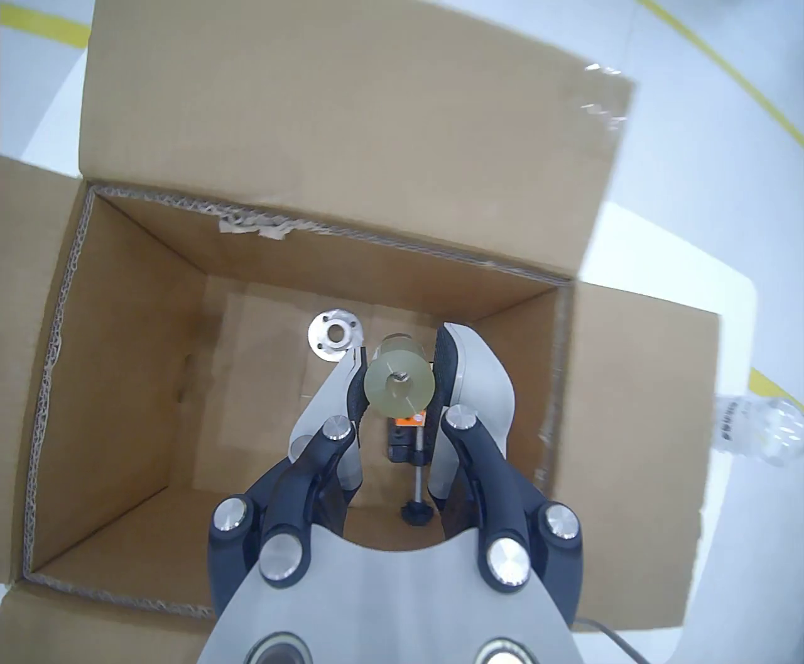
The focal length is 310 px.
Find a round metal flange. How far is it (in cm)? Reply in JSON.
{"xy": [336, 331], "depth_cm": 33.3}
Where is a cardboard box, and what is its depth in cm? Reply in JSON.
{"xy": [406, 165], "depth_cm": 17.5}
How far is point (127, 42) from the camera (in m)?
0.150
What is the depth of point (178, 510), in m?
0.264
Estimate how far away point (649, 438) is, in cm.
20.4
